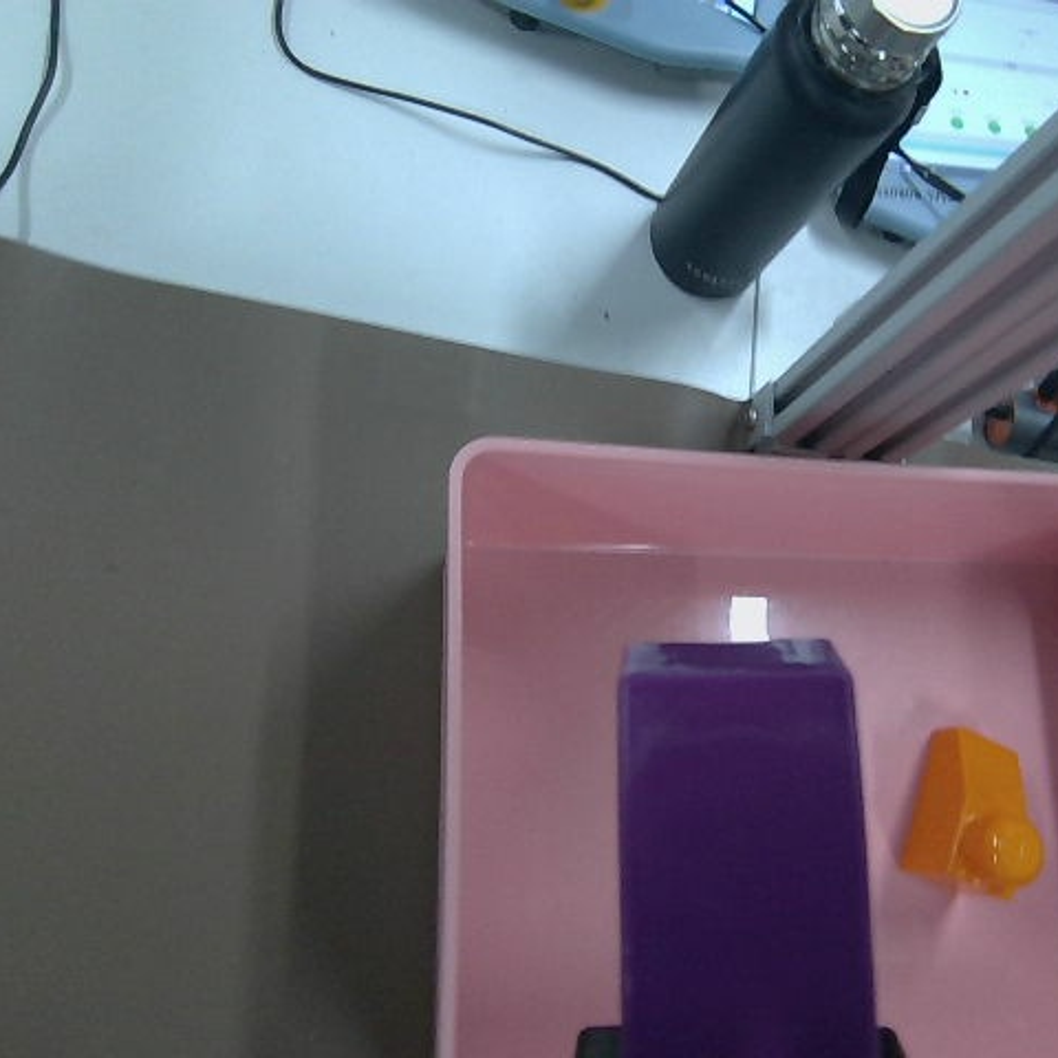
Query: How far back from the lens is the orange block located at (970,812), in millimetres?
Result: About 415 mm
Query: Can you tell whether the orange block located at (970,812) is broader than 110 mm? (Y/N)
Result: N
